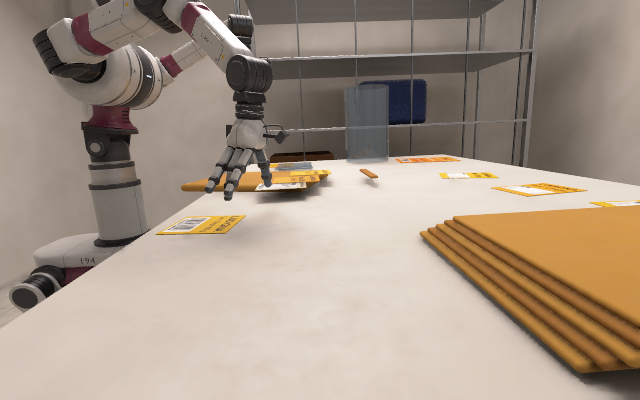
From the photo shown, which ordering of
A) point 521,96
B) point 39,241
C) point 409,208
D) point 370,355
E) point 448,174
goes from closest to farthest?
point 370,355
point 409,208
point 448,174
point 39,241
point 521,96

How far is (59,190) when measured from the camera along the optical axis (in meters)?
2.675

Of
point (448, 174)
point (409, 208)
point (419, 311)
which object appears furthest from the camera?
point (448, 174)

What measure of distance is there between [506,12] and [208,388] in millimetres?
3941

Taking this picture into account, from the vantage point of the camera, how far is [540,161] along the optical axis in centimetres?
312.3

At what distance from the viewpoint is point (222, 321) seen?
0.325 m

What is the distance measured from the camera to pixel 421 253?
0.475m

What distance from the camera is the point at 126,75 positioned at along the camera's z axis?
987mm

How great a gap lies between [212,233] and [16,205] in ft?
8.311

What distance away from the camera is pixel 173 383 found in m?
0.246

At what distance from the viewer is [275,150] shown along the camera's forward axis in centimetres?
325.5

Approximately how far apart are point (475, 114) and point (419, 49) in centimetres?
83.0

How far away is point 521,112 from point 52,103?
4306 millimetres

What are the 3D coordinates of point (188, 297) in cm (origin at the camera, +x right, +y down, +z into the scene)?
(-15.3, 11.3, 37.7)

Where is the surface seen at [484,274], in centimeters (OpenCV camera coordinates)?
(18.5, 8.4, 36.4)

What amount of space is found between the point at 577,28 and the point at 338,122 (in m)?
2.092

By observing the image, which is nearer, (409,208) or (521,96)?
(409,208)

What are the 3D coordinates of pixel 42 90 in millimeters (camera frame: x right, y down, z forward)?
(-2189, -864, 2556)

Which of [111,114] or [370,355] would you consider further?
[111,114]

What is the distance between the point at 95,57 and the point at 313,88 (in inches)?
97.18

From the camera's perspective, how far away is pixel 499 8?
10.176 ft

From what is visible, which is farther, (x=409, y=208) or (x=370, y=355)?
(x=409, y=208)

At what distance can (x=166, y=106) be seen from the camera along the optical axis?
10.203ft
